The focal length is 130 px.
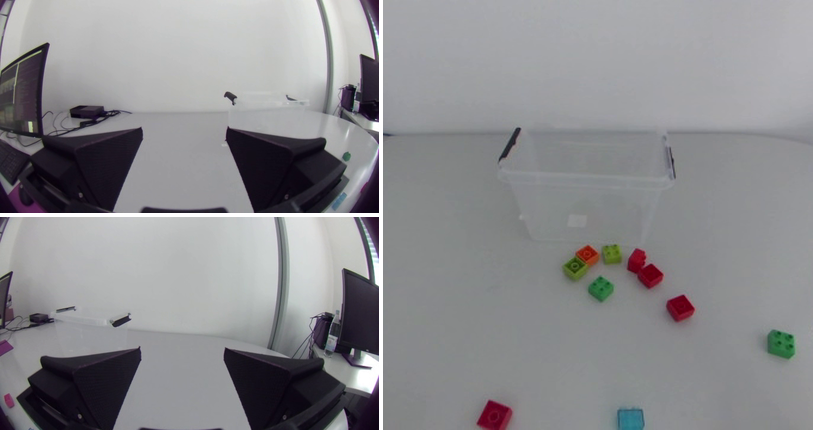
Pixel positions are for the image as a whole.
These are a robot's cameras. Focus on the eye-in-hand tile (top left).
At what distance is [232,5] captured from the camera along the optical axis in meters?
0.676

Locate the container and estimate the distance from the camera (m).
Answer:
(267, 109), 0.310 m

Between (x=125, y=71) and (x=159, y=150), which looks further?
(x=125, y=71)

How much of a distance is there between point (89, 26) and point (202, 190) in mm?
1101

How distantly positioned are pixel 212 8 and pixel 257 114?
0.696m

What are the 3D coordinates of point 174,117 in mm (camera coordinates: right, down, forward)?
(-49, 115, 730)

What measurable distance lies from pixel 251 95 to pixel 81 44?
1.111m

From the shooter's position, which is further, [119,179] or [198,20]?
[198,20]

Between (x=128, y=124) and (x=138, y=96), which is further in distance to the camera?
(x=138, y=96)

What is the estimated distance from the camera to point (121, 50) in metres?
0.734

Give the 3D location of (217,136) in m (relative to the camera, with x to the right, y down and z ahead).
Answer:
(0.131, 0.158, 0.505)

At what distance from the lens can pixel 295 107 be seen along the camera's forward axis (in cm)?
29.7

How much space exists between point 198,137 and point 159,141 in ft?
0.487

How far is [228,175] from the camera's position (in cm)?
28.6

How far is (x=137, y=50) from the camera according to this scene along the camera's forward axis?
737 millimetres

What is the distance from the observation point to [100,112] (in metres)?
0.721

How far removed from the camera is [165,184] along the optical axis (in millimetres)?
265

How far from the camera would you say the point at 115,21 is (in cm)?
69.2
